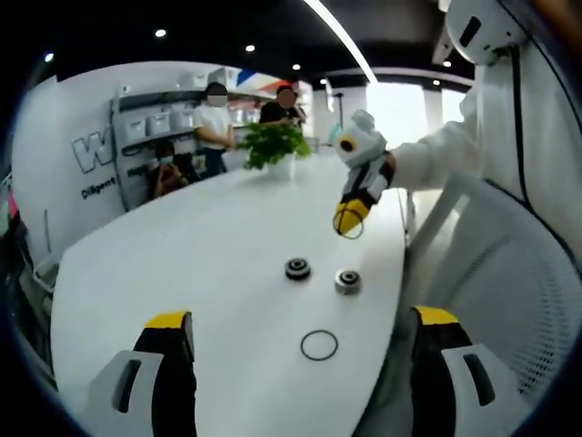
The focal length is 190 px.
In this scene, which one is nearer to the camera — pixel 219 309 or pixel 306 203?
pixel 219 309

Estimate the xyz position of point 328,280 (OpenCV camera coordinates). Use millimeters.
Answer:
(51, 93, 299)

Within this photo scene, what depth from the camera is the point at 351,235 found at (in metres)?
0.42

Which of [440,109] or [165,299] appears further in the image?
[440,109]

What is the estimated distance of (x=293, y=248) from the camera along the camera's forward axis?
1.283ft

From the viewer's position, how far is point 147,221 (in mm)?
601

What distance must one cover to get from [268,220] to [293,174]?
594 millimetres

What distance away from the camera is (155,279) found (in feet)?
1.00

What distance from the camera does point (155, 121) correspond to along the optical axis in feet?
4.66

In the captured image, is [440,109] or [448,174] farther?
[440,109]

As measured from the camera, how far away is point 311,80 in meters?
4.09

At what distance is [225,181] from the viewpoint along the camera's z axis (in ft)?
3.43

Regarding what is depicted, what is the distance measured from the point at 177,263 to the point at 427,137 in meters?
0.58

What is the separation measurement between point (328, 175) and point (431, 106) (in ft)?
15.62

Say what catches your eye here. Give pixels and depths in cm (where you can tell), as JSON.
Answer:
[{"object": "dark-rimmed wheel", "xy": [298, 269], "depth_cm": 30.5}, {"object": "silver wheel", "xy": [346, 281], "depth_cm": 26.8}, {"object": "loose ring", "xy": [318, 344]}, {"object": "seated person", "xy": [168, 167], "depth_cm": 139.7}]

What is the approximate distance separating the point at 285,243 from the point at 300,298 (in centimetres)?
15.7

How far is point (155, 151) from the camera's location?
4.336 feet

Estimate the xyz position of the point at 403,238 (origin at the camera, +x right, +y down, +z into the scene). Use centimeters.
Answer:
(24.0, 3.6, 38.9)
